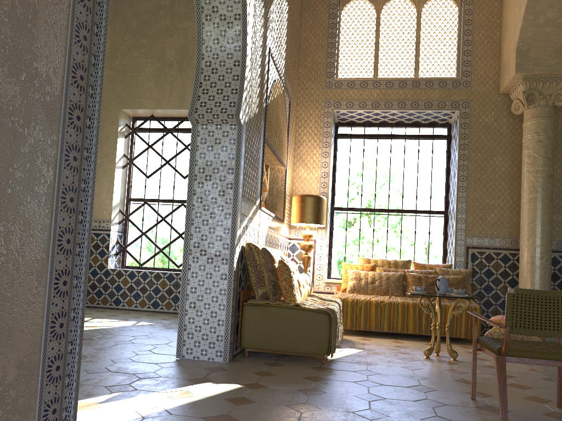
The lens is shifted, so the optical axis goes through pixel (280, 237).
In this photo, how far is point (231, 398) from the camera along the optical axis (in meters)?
4.63

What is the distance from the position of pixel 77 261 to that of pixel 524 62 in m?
9.74

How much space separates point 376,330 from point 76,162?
7.72 m

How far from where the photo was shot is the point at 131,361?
601 centimetres

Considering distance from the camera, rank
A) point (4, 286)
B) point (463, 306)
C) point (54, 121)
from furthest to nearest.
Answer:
point (463, 306), point (54, 121), point (4, 286)

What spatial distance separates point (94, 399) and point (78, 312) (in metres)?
1.87

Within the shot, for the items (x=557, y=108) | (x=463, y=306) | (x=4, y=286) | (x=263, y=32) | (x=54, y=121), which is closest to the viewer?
(x=4, y=286)

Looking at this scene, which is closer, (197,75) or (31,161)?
(31,161)

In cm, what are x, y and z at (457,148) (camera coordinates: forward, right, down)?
(1080, 393, -198)

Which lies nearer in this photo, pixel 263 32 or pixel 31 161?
pixel 31 161

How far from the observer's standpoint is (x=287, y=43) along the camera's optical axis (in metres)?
9.73

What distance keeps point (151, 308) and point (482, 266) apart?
7.64 m

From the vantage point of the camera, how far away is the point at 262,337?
6535mm

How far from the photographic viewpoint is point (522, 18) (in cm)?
932

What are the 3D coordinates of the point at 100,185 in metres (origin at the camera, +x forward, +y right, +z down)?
(12.12, -4.51, -1.30)

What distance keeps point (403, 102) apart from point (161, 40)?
6144 millimetres

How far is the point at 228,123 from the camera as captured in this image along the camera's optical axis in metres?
6.38

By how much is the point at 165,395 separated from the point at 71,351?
6.36ft

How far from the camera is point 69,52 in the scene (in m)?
2.68

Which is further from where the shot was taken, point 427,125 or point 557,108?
point 427,125

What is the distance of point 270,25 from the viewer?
797 cm

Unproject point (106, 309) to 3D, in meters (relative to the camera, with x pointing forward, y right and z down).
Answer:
(11.73, -4.20, 1.74)

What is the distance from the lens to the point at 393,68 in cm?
1141
